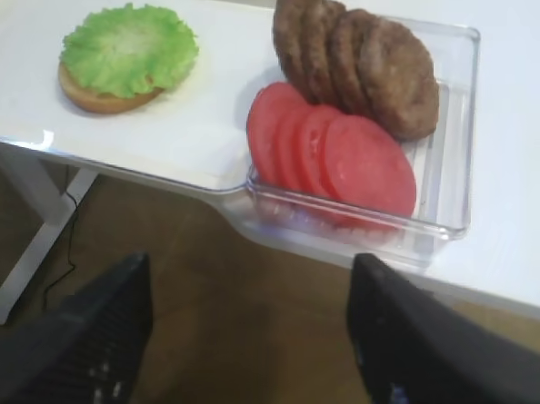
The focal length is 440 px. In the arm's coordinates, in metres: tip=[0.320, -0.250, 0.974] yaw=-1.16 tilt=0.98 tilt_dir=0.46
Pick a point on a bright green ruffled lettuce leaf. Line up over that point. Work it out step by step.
Bright green ruffled lettuce leaf: pixel (128, 46)
Spot straight below the gripper: (269, 395)
Offset right in the picture ≈ -0.118 m
Offset up in the picture ≈ 0.284 m
Picture right, in the arm's axes = (cos(yaw), sin(yaw)) = (cos(-1.16), sin(-1.16)) = (0.399, -0.917)
Picture up, in the arm's axes = (-sin(yaw), cos(yaw)) = (0.917, 0.399)
Move = offset right × picture right + offset up × picture up = -0.118 × (0.399, -0.917) + 0.284 × (0.917, 0.399) = (0.213, 0.222) m
Target = tip + move = (0.320, -0.250) + (0.213, 0.222) = (0.533, -0.028) m
Length of the move = √(0.213² + 0.222²) = 0.308 m
Already lined up (within 0.02 m)? 0.308 ≥ 0.02, so no
